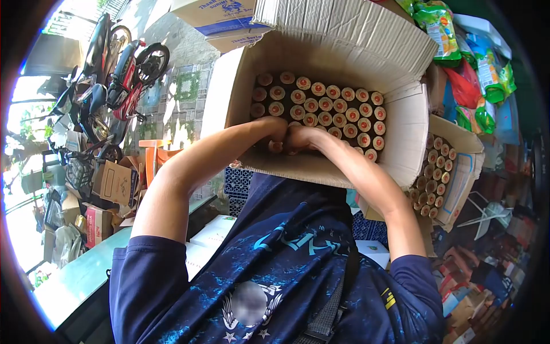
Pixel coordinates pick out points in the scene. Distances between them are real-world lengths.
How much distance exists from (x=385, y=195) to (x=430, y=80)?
0.563 m

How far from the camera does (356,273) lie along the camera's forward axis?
0.185 m

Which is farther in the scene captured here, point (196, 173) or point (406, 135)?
point (406, 135)

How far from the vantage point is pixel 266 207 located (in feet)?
1.023

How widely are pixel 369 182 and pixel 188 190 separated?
303mm

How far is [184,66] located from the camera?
55.03 inches

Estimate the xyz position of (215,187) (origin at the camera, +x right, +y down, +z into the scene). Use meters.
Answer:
(-0.562, 0.137, 1.582)

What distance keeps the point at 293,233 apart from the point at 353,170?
0.175 metres

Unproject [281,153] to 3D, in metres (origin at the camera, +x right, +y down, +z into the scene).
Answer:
(0.021, -0.060, 0.561)

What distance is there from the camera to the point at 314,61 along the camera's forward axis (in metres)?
0.439

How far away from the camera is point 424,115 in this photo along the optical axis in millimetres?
305

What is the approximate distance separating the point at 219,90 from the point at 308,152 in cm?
36.3

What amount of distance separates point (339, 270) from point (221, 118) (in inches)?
13.49

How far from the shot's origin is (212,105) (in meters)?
0.374

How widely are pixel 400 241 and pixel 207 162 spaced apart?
324 millimetres

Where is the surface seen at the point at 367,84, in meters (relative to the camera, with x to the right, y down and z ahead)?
(0.304, -0.292, 0.470)

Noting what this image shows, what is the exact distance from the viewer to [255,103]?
21.27 inches

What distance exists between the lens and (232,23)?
0.416 meters

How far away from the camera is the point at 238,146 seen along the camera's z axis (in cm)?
29.7
